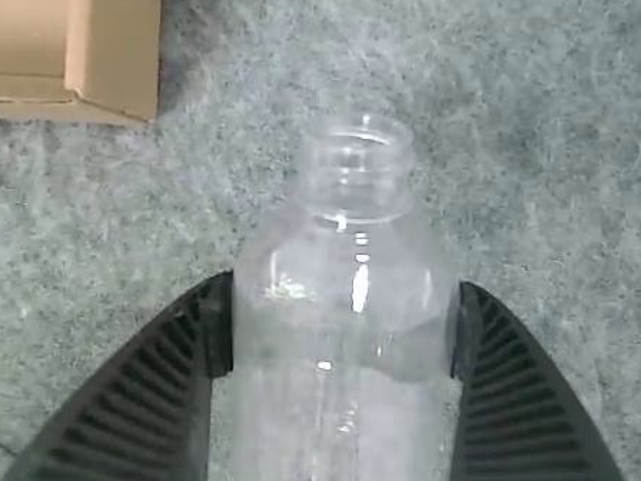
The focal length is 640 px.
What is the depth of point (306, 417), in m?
0.132
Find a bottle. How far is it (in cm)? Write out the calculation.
Pixel: (348, 285)
Endpoints: (235, 325), (448, 330)
Size in pixels = √((448 − 235)² + (330 − 325)²) = 213 px
Actual size ≈ 4.3 cm
Depth = focal length × actual size / size in pixels = 640 × 4.3 / 213 = 12.9 cm
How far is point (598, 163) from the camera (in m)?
0.197
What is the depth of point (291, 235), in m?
0.134
